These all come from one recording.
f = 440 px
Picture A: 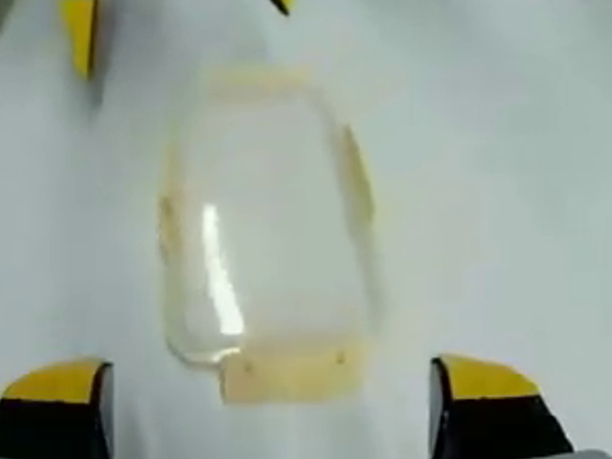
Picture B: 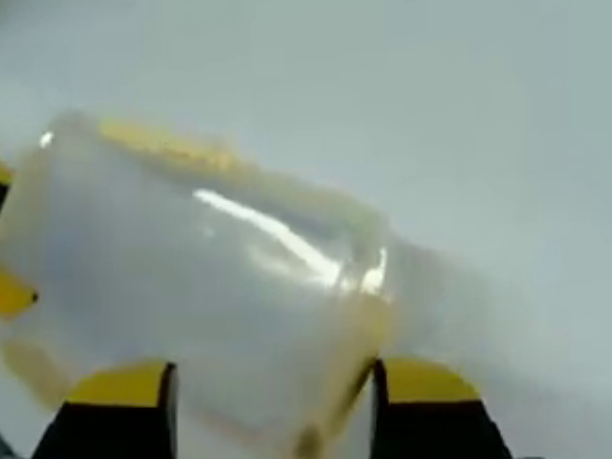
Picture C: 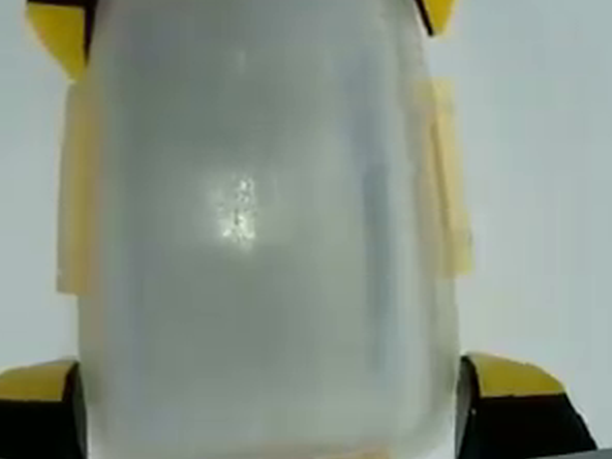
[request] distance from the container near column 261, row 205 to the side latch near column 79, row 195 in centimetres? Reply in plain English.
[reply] From the container near column 261, row 205 to the side latch near column 79, row 195 it is 6 centimeters.
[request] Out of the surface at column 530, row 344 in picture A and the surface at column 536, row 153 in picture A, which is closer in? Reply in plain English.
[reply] Measured from the camera, the closer of the surface at column 530, row 344 in picture A and the surface at column 536, row 153 in picture A is the surface at column 530, row 344 in picture A.
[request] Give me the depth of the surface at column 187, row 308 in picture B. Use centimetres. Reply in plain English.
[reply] The camera depth at the surface at column 187, row 308 in picture B is 21 centimeters.
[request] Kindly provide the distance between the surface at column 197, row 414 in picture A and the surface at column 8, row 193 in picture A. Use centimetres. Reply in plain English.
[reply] Going straight from the surface at column 197, row 414 in picture A to the surface at column 8, row 193 in picture A covers 16 centimeters.
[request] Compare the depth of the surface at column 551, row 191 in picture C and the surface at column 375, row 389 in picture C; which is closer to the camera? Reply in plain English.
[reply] Depth-wise, of the surface at column 551, row 191 in picture C and the surface at column 375, row 389 in picture C, the nearer is the surface at column 375, row 389 in picture C.
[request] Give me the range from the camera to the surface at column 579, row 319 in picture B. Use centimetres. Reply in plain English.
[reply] Seen from the camera, the surface at column 579, row 319 in picture B lies at a depth of 16 centimeters.
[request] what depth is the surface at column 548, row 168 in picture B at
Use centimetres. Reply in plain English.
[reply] The surface at column 548, row 168 in picture B lies at roughly 17 centimeters from the camera.
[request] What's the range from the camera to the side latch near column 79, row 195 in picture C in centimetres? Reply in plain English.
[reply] The distance between the lens and the side latch near column 79, row 195 in picture C is 13 centimeters.
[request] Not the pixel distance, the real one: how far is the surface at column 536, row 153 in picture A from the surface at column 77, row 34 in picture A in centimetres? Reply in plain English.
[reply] Straight-line distance, the surface at column 536, row 153 in picture A to the surface at column 77, row 34 in picture A: 33 centimeters.
